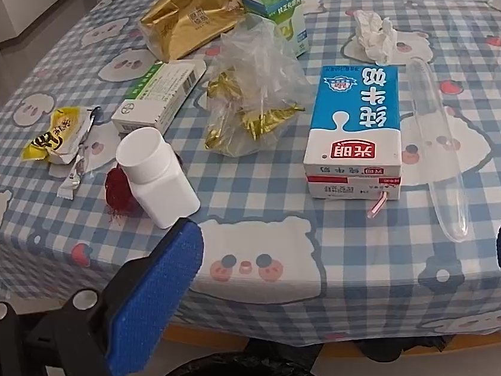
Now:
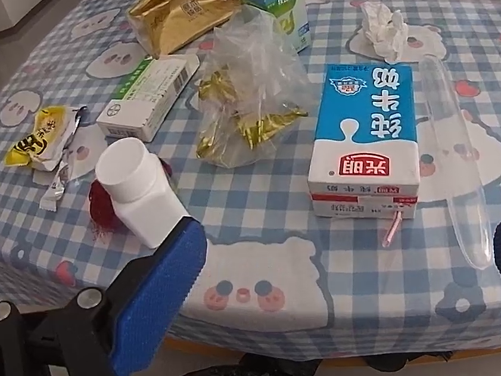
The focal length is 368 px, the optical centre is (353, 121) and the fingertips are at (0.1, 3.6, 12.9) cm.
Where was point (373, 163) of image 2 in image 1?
[360, 148]
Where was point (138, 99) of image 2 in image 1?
[150, 98]
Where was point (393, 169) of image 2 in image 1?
[378, 152]
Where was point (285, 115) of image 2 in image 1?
[285, 110]
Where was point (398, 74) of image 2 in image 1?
[385, 73]
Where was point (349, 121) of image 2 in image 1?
[340, 114]
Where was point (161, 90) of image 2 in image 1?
[172, 91]
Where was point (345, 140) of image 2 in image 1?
[336, 129]
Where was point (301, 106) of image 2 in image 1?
[299, 103]
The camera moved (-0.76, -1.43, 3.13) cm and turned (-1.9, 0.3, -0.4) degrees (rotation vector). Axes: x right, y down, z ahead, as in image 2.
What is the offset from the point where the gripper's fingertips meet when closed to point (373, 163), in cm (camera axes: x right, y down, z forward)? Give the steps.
Match in image 1: (360, 148)
Lens distortion: small
With the camera's turn undone = (360, 148) rotated by (1.9, -0.3, 0.4) degrees = (358, 136)
Shift in y = 136 - 163 = -27 px
Pixels from centre = 136 - 121 = 15 px
Depth = (focal length * move down - pixels from centre * move ahead) / shift = (368 * (-1.43) - 15 * 3.13) / (-27) = (-526.24 - 46.95) / (-27) = -573.19 / (-27) = 21.2 cm
Right of the camera = (x - centre x) * depth / focal length = (373 - 353) * 21.2 / 368 = 1.2 cm
Down from the camera = (y - centre y) * depth / focal length = (163 - 121) * 21.2 / 368 = 2.4 cm
Offset = (right, down, depth) - fingertips = (1.2, 2.4, 21.2) - (0.1, 3.6, 12.9) = (1.1, -1.2, 8.3) cm
Between the fingers? no
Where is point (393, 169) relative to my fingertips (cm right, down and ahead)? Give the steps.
Match in image 1: (378, 152)
Lens distortion: small
With the camera's turn undone = (378, 152) rotated by (1.9, -0.3, 0.4) degrees = (376, 140)
Shift in y = 140 - 169 = -29 px
Pixels from centre = 140 - 121 = 19 px
Depth = (focal length * move down - pixels from centre * move ahead) / shift = (368 * (-1.43) - 19 * 3.13) / (-29) = (-526.24 - 59.47) / (-29) = -585.71 / (-29) = 20.2 cm
Right of the camera = (x - centre x) * depth / focal length = (393 - 353) * 20.2 / 368 = 2.2 cm
Down from the camera = (y - centre y) * depth / focal length = (169 - 121) * 20.2 / 368 = 2.6 cm
Offset = (right, down, depth) - fingertips = (2.2, 2.6, 20.2) - (0.1, 3.6, 12.9) = (2.1, -1.0, 7.3) cm
Between the fingers? no
